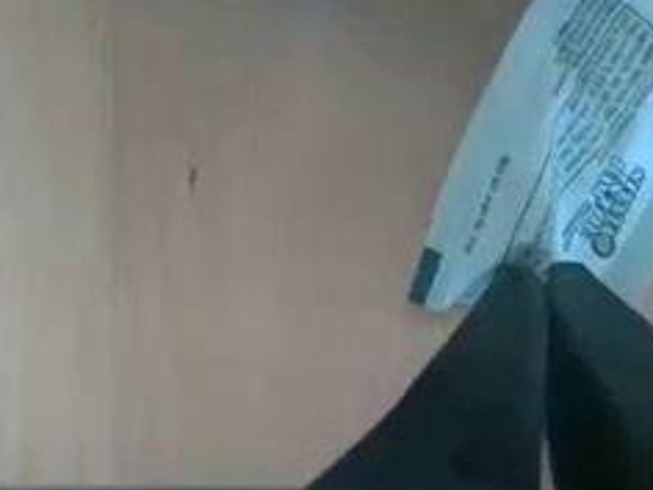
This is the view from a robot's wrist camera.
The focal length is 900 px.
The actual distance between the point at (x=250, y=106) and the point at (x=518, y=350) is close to 2.2 inches.
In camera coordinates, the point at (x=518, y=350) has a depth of 3.3 inches.
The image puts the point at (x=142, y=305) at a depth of 4.5 inches.
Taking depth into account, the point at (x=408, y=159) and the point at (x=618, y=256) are 1.2 inches apart.
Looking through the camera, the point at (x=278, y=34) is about 4.9 inches away.
